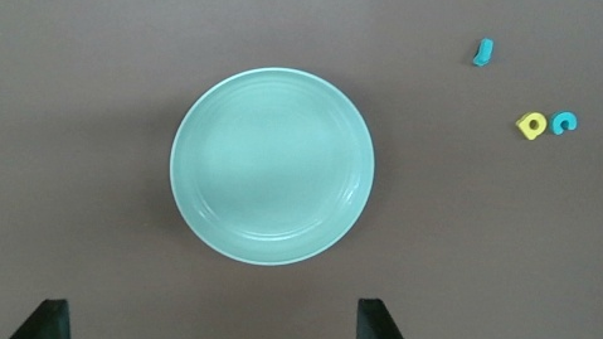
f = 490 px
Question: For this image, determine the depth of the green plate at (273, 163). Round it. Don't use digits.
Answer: Forty-nine centimetres.

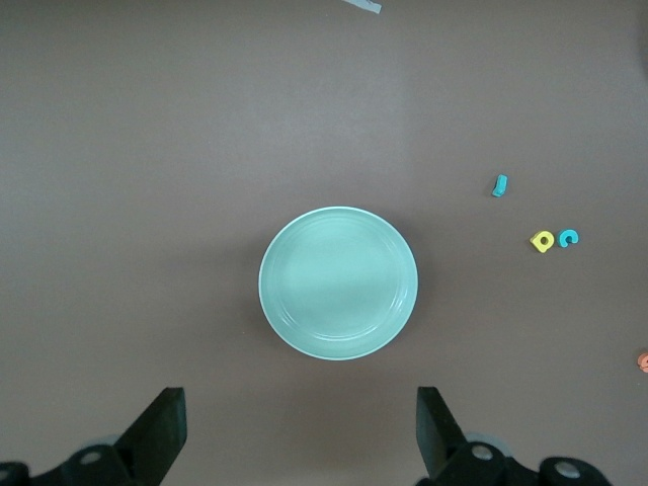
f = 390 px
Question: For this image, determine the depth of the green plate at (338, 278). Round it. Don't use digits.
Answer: Fifty centimetres.

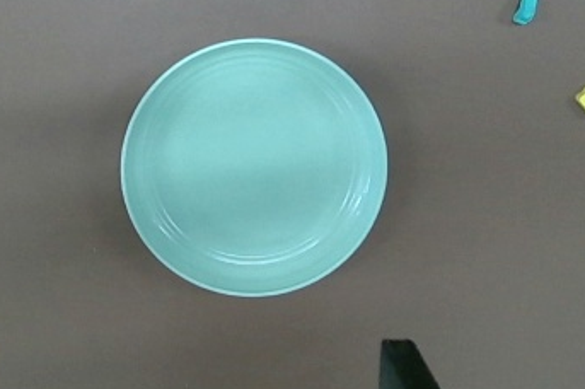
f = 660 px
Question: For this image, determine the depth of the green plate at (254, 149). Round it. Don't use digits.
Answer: Fifty centimetres.

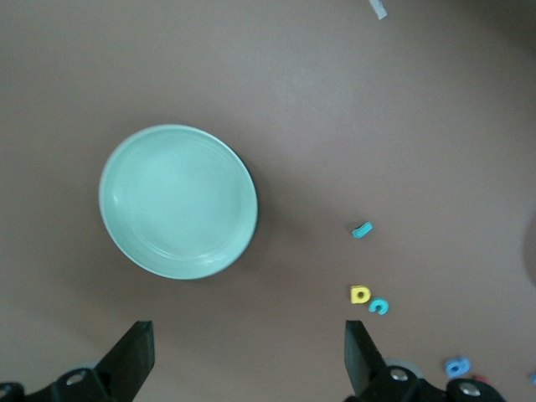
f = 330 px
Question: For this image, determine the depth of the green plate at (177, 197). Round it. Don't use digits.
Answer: Forty-two centimetres.

